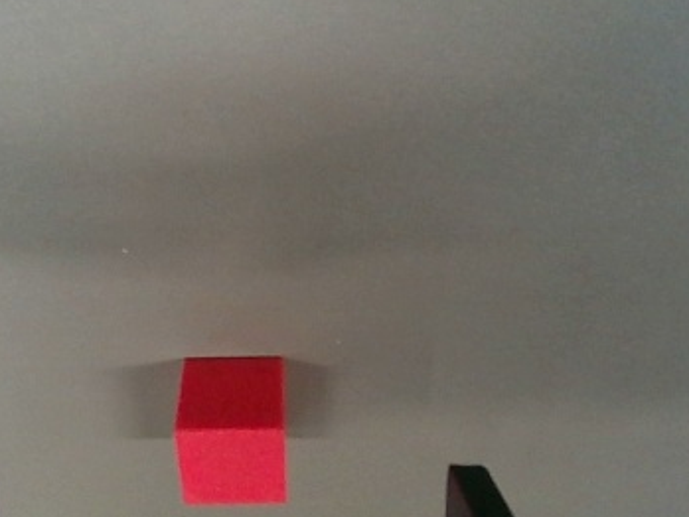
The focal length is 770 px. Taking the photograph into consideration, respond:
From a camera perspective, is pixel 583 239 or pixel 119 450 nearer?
pixel 583 239

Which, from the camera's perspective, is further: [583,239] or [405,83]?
[583,239]

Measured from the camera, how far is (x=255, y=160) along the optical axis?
0.221 m

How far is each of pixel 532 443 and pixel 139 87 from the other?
19.1 centimetres

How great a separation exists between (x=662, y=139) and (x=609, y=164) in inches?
0.62

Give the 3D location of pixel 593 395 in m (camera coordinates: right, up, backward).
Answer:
(0.087, -0.048, -0.282)

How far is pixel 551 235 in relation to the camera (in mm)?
244

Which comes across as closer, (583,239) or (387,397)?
(583,239)

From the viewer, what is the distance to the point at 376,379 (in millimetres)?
271

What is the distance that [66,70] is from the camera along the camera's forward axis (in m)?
0.201

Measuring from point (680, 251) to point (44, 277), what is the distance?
0.660ft

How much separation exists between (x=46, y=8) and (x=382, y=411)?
17.4 cm

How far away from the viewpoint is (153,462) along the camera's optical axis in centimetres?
28.5

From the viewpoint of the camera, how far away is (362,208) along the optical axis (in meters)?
0.233

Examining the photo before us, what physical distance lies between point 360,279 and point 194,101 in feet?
0.257

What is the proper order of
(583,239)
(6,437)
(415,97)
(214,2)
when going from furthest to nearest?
(6,437) > (583,239) > (415,97) > (214,2)

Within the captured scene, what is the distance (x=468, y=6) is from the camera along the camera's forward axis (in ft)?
0.662

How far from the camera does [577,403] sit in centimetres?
28.4

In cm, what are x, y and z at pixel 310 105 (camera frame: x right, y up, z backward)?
(-1.0, 4.3, -21.3)

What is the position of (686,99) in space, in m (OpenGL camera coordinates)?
(0.095, 0.045, -0.221)

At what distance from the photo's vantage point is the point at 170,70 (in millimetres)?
204

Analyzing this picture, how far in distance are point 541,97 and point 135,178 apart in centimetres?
11.9

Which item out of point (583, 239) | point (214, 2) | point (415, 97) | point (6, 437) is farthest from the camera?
point (6, 437)
